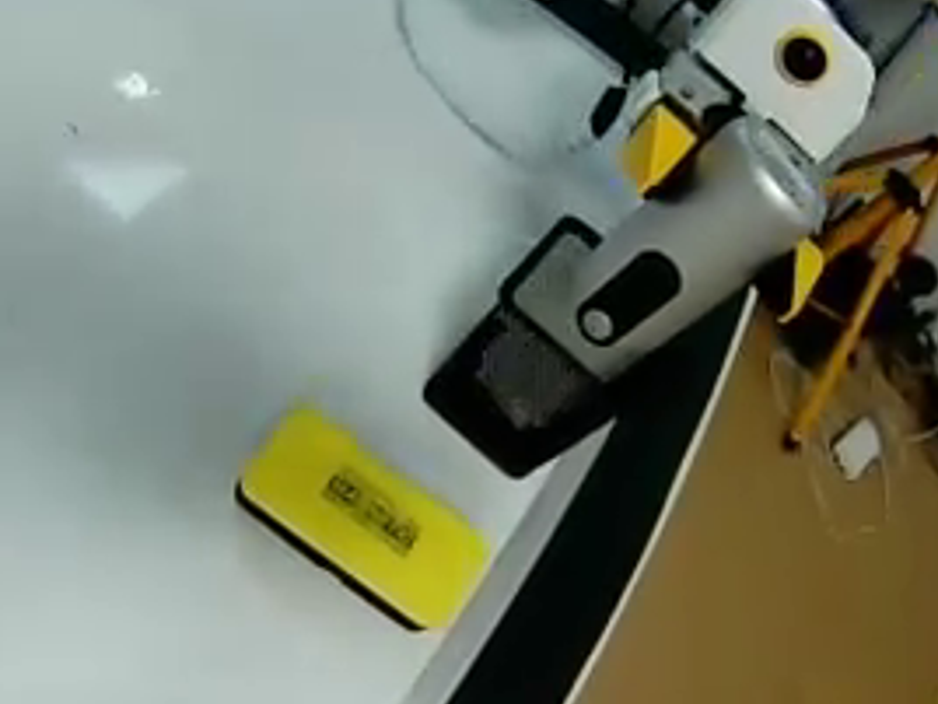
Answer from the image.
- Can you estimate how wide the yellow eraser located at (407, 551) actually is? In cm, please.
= 5.2
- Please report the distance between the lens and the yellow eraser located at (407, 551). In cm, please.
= 31.7
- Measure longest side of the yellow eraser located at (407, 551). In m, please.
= 0.110
